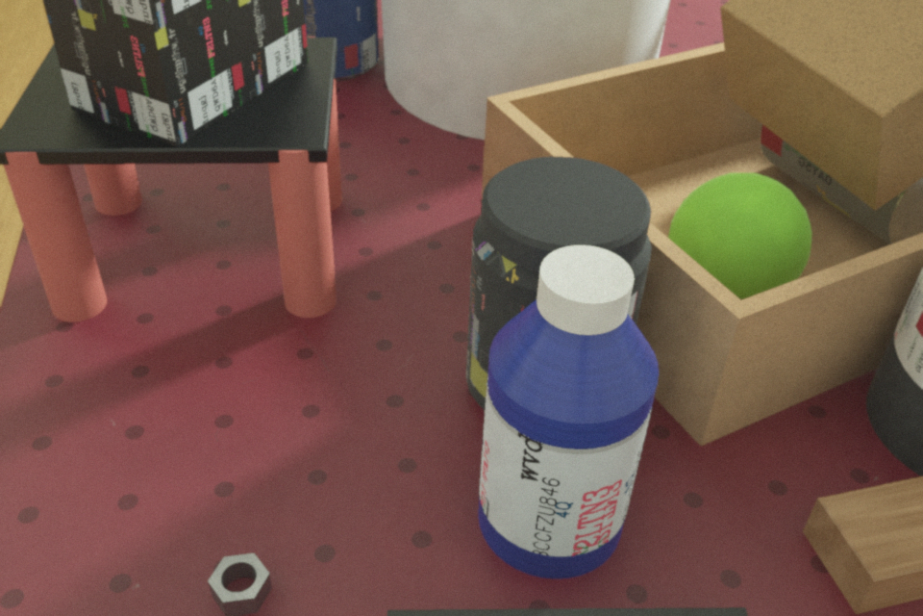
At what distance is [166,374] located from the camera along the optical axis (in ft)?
1.42

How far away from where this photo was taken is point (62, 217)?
42.3 cm

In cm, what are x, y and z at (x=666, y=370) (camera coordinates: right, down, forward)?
(9.3, 2.8, 41.7)

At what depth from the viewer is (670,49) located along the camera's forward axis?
72.2cm

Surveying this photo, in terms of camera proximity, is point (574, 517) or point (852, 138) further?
point (852, 138)

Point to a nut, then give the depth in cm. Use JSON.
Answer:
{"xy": [235, 572], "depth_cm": 34.9}

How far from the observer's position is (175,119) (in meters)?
0.40

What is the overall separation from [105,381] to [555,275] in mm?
241

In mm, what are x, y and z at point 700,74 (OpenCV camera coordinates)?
(142, -139, 551)

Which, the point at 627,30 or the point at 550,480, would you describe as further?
the point at 627,30

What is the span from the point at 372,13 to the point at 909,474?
452 mm

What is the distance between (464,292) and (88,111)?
0.20m

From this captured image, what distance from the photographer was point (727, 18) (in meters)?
0.48

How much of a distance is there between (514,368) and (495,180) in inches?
3.93

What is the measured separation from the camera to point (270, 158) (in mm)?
409

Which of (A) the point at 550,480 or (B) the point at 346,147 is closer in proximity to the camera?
(A) the point at 550,480

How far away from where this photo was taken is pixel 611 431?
305 mm

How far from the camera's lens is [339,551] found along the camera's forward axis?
1.190 feet
